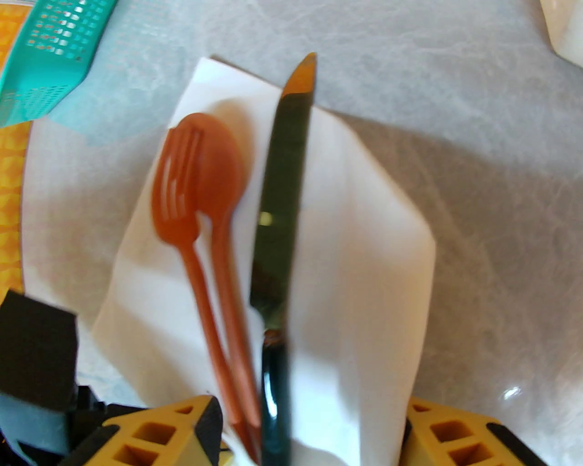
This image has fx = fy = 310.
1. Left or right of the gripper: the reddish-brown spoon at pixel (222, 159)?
left
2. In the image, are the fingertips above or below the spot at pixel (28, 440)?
above
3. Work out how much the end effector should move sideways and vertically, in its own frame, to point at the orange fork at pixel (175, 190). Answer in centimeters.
left: 5.1 cm; up: 5.3 cm
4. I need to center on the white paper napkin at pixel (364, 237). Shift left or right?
right
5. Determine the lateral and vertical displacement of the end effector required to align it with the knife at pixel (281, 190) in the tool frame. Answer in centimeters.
left: 0.7 cm; up: 5.4 cm
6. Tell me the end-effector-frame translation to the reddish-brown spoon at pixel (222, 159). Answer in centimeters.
left: 3.1 cm; up: 6.4 cm; forward: 6.1 cm
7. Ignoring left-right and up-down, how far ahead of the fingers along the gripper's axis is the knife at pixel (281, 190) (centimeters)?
approximately 4.9 cm
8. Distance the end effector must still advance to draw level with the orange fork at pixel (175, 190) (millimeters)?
approximately 55 mm
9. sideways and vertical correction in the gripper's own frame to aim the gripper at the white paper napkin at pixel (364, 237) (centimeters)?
right: 2.0 cm; up: 4.3 cm
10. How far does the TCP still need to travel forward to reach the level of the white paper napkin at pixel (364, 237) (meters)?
approximately 0.033 m
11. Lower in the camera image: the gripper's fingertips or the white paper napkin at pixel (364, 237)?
the gripper's fingertips
